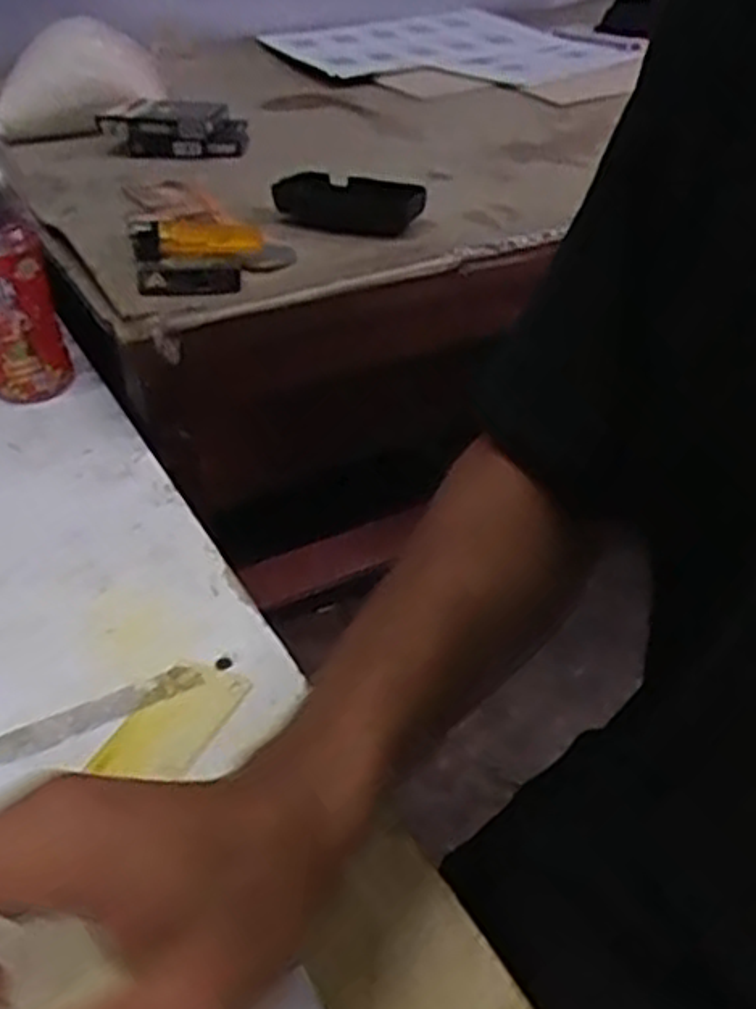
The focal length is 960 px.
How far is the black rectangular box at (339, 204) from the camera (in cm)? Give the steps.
Edges: (270, 190), (425, 207)
Physical size ~ 11.3 cm
Apparent size = sqrt((425 - 270)**2 + (207 - 190)**2) = 156 px
Distance = focal length * physical size / apparent size = 960 * 11.3 / 156 = 69.5 cm
